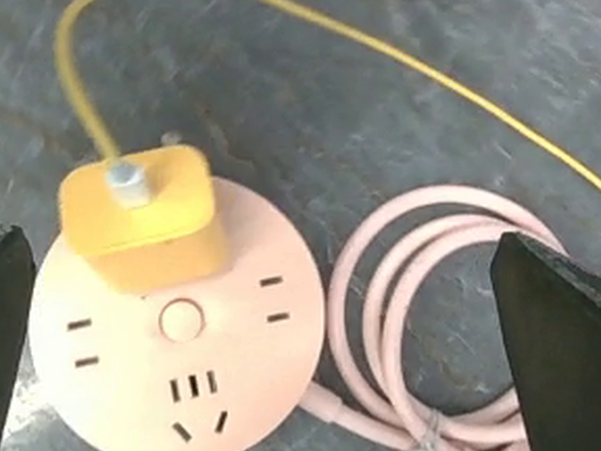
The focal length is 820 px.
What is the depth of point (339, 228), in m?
0.316
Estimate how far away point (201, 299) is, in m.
0.277
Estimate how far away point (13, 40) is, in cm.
29.7
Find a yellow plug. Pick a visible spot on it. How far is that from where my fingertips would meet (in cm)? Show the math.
Where the fingertips would meet: pixel (263, 253), depth ≈ 14.9 cm
Yellow plug: pixel (149, 236), depth ≈ 22.2 cm
Ahead = object depth − fingertip depth = 22.2 − 14.9 = 7.3 cm
Right of the fingertips ≈ -3.2 cm
Down from the fingertips ≈ 0.6 cm
Total distance = √(ahead² + right² + down²) = √(7.3² + (-3.2)² + 0.6²) = 8.0 cm
